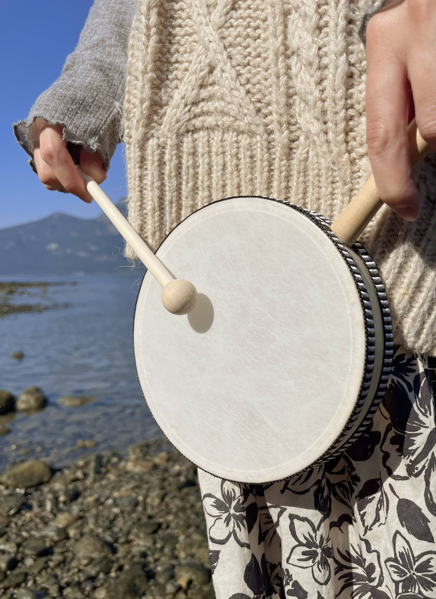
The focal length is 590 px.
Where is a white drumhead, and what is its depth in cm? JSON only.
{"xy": [251, 341], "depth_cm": 33.2}
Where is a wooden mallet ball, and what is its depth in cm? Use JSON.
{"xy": [179, 296], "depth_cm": 32.5}
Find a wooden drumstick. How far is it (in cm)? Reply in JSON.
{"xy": [171, 285], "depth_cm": 32.8}
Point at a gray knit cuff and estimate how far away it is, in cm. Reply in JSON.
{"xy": [73, 123], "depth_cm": 39.3}
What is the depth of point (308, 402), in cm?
31.4
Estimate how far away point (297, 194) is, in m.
0.362
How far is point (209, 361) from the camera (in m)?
0.345
